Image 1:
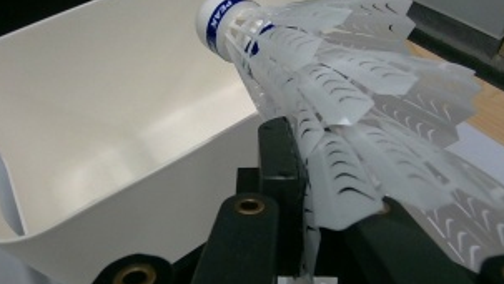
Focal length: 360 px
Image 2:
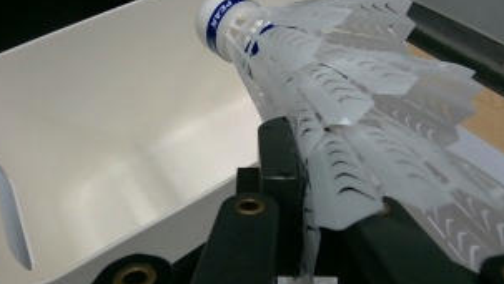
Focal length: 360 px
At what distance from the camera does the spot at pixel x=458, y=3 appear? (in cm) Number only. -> 127.7
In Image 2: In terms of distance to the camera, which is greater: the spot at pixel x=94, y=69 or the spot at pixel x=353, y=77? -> spot at pixel x=94, y=69
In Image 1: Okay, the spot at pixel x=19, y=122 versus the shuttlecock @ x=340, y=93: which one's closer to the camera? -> shuttlecock @ x=340, y=93
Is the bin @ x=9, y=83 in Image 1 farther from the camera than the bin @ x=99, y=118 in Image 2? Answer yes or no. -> no
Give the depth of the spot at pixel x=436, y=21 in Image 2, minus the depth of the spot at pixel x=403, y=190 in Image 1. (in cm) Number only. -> 129.5
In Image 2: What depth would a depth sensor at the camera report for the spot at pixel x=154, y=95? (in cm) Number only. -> 33.9
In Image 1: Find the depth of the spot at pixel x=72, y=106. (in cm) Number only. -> 32.2
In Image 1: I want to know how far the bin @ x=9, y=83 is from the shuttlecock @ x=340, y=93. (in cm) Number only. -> 27.9
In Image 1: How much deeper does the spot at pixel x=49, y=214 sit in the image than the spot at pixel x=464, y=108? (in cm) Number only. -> 16.8
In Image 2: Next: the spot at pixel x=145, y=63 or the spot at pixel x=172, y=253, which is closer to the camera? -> spot at pixel x=172, y=253
